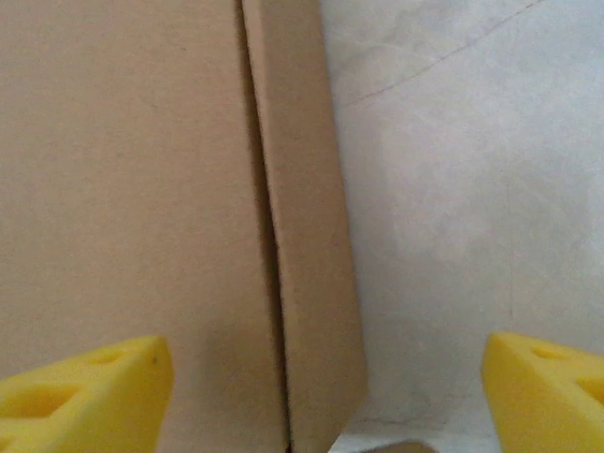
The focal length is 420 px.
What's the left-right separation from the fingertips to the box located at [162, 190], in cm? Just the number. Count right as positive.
-4.1
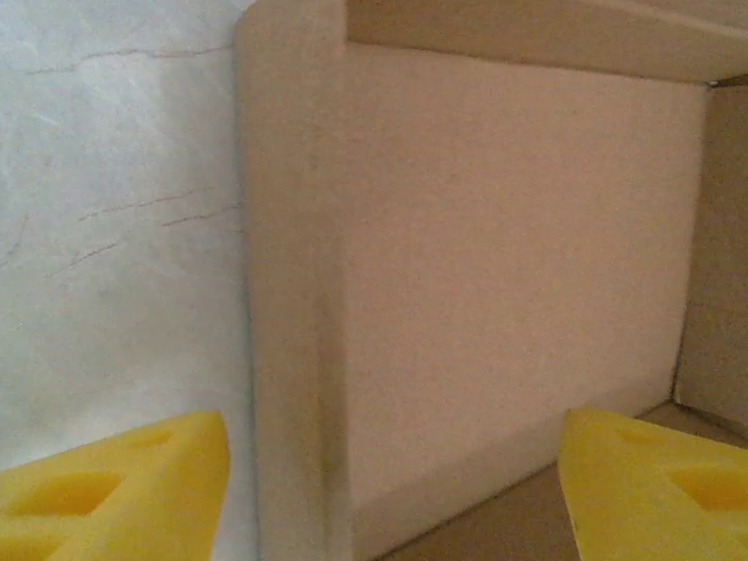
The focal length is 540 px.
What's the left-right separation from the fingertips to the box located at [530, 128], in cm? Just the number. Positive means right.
4.1
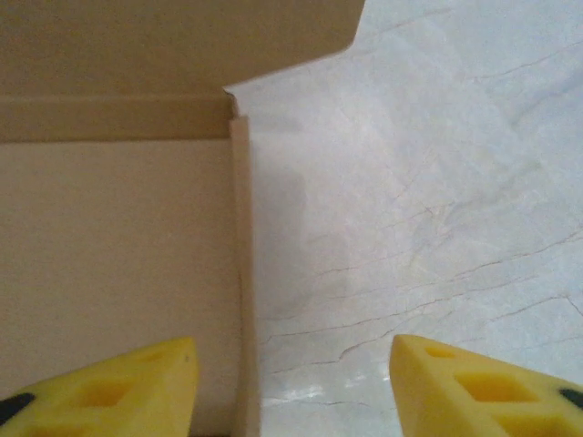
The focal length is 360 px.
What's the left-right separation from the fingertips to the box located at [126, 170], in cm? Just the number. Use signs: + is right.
-7.4
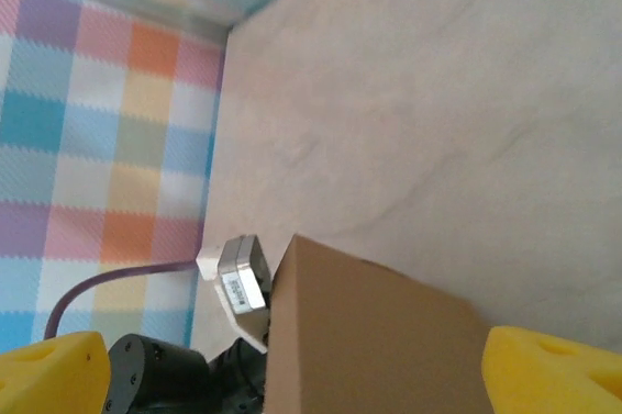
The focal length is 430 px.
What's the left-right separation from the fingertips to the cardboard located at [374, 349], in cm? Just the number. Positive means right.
4.1
